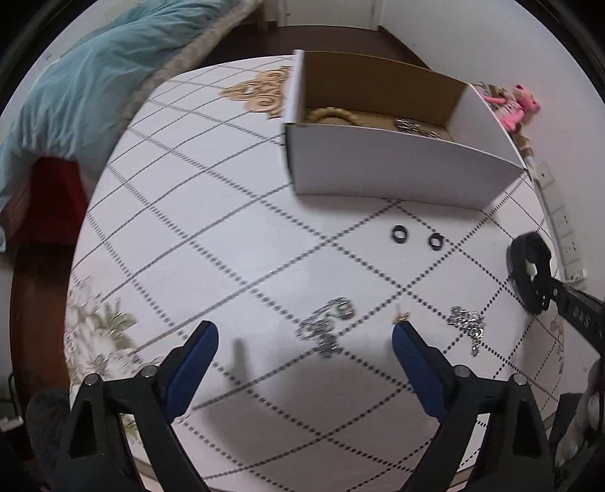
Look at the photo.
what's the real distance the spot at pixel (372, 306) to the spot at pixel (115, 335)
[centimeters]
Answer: My estimate is 20.7 cm.
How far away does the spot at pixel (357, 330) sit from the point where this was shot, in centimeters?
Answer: 14.3 cm from the camera.
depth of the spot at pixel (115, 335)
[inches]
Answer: 5.4 in from the camera.
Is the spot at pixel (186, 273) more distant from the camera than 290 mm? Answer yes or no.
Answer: No.
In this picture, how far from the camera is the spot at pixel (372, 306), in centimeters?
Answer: It's about 14.7 cm away.
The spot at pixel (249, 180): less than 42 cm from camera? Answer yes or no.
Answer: Yes.
